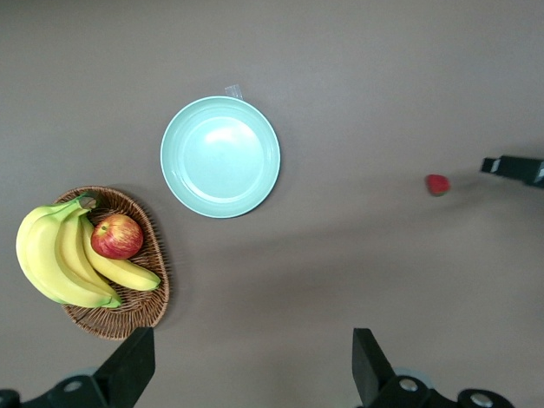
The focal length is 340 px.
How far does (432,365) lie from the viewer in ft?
1.99

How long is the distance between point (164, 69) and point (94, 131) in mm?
163

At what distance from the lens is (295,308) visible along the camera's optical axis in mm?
606

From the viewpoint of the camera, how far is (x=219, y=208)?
574 mm

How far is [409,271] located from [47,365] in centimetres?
70.9

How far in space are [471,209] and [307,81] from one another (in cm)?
35.2

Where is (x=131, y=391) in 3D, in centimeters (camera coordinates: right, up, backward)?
(-5.4, -7.2, -12.7)

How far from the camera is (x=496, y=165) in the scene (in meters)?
0.46

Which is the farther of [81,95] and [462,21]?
[81,95]

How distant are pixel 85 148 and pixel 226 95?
263mm

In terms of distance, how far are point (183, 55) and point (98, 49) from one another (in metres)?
0.14

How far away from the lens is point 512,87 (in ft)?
1.75

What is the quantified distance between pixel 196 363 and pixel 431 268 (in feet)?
1.53

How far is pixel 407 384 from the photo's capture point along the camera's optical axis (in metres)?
0.10

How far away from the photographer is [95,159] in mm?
588

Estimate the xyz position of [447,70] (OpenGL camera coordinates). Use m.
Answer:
(0.282, 0.215, -0.536)

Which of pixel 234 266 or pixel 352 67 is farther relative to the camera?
pixel 234 266

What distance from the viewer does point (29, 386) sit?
65.9 cm

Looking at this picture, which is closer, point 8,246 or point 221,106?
point 221,106

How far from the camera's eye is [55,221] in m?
0.50

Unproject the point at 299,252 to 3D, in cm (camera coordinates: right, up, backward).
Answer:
(4.9, -8.5, -59.1)
